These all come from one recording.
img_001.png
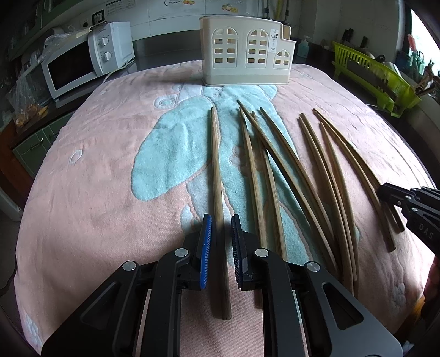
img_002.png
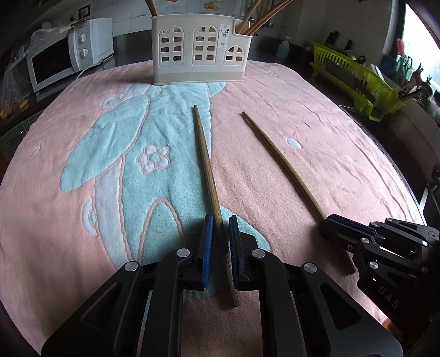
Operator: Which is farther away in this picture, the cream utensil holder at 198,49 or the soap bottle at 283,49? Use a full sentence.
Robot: Between the cream utensil holder at 198,49 and the soap bottle at 283,49, the greater distance from the camera belongs to the soap bottle.
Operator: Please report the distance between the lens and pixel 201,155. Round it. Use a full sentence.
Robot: Looking through the camera, pixel 201,155 is about 17 centimetres away.
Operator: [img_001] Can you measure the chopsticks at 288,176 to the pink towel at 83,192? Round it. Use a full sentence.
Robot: The distance from the chopsticks at 288,176 to the pink towel at 83,192 is 22 centimetres.
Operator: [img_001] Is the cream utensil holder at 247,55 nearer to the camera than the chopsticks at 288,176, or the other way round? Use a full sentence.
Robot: Weighing the chopsticks at 288,176 against the cream utensil holder at 247,55 for camera distance, the nearer is the chopsticks.
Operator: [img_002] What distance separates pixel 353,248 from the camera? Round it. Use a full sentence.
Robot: By my estimate, pixel 353,248 is 9 centimetres from the camera.
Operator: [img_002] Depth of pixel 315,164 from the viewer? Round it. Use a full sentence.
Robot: Pixel 315,164 lies at roughly 19 centimetres from the camera.
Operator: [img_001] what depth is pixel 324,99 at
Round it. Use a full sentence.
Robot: The range from the camera to pixel 324,99 is 29 centimetres.
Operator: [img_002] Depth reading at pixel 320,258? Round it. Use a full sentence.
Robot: The distance between the lens and pixel 320,258 is 12 centimetres.
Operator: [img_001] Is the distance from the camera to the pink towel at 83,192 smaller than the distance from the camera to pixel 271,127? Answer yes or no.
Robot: Yes
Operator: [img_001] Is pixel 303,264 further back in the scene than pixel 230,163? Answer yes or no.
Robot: No
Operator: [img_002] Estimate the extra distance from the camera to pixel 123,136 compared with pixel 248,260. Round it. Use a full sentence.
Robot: From the viewpoint, pixel 123,136 is farther than pixel 248,260 by approximately 10 centimetres.
